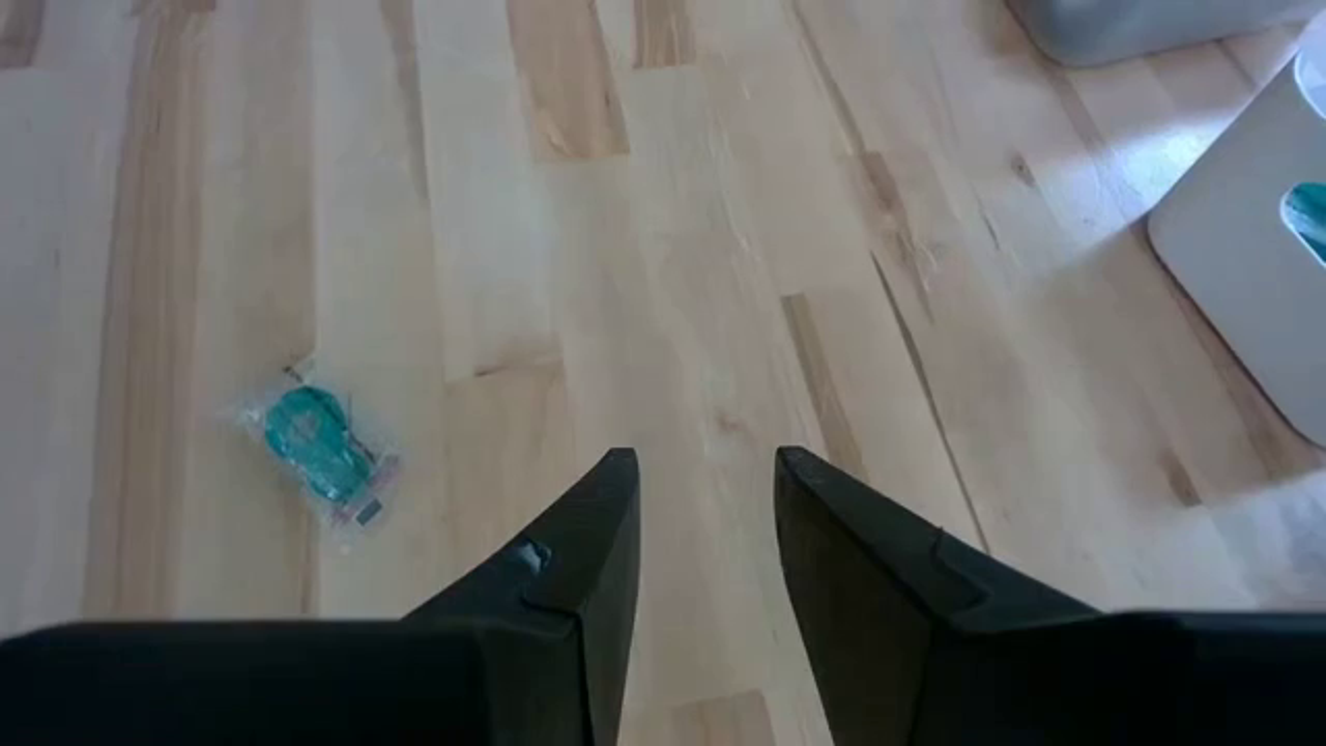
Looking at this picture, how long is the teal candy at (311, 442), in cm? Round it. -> I'd put the teal candy at (311, 442) at 4 centimeters.
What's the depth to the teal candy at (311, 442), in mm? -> 224 millimeters.
